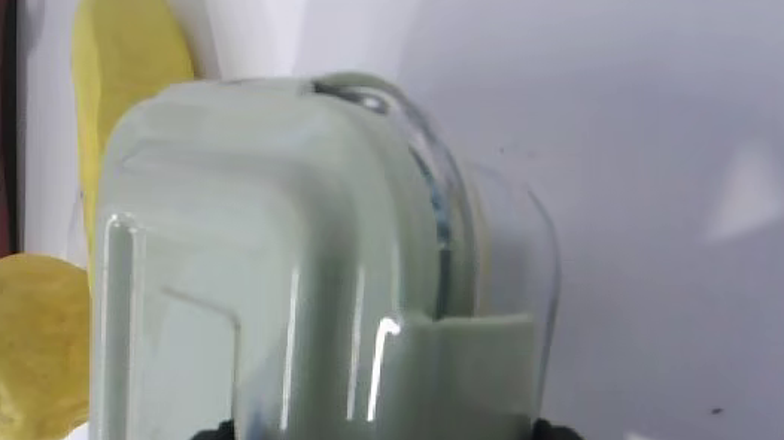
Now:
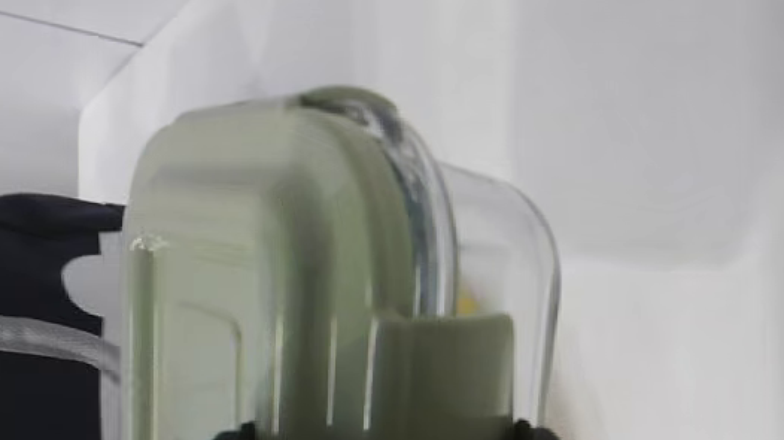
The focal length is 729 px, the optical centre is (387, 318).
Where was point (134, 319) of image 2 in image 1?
moved
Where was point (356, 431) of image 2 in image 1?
moved
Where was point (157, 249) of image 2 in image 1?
moved
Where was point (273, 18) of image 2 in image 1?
out of view
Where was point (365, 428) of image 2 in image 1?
moved
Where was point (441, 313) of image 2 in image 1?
moved
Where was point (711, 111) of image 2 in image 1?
out of view
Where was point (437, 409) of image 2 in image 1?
moved
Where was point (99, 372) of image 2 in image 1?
out of view
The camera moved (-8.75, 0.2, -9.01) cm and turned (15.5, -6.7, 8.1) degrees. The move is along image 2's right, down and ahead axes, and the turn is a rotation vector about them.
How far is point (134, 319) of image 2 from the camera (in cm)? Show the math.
Same point in image 1: it moved, so can't triangulate
Depth ~ 15.1 cm
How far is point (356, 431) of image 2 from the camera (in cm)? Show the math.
Same point in image 1: it moved, so can't triangulate
Depth ~ 9.7 cm
